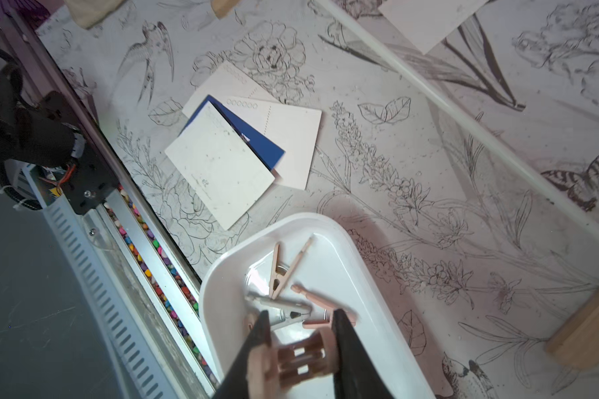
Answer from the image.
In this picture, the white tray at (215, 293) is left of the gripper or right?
Should be left.
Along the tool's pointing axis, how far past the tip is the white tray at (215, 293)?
Looks like 10.2 centimetres.
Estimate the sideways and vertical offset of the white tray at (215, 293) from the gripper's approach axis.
The gripper should go 9.0 centimetres left and 10.1 centimetres down.
